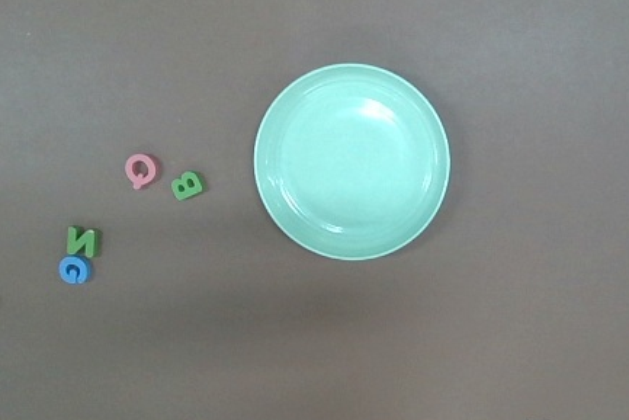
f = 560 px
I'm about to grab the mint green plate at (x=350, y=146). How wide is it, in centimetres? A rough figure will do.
20 cm
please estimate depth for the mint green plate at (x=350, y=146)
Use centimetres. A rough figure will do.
59 cm
